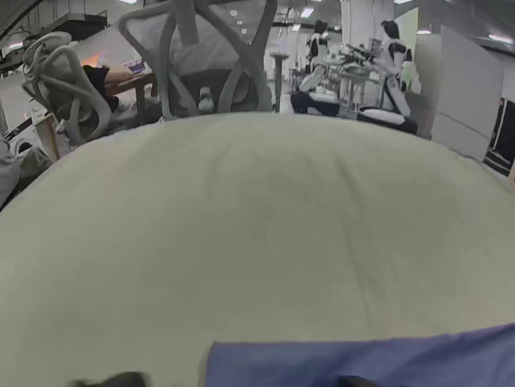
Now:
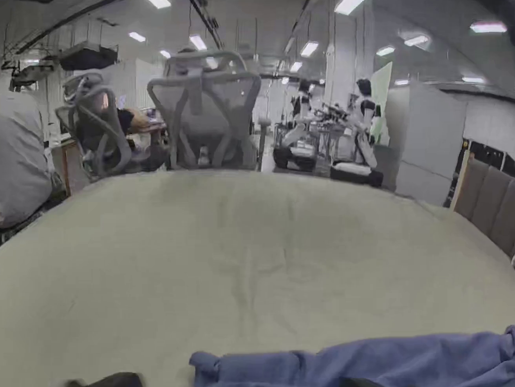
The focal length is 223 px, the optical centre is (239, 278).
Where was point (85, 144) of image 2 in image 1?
[59, 113]
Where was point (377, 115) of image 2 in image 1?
[408, 60]
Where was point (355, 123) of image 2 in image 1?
[383, 67]
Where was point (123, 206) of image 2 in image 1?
[79, 184]
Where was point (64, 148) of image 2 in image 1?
[49, 121]
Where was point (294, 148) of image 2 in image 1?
[313, 93]
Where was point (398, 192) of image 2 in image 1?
[434, 146]
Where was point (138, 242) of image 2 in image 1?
[64, 262]
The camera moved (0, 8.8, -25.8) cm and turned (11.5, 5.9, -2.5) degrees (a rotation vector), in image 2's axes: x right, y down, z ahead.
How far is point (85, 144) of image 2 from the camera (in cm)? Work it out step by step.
In image 1: (59, 113)
Lens distortion: too large to triangulate
Depth ≈ 105.7 cm
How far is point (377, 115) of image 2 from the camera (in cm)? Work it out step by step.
In image 1: (408, 60)
Lens distortion: too large to triangulate
Depth ≈ 193.3 cm
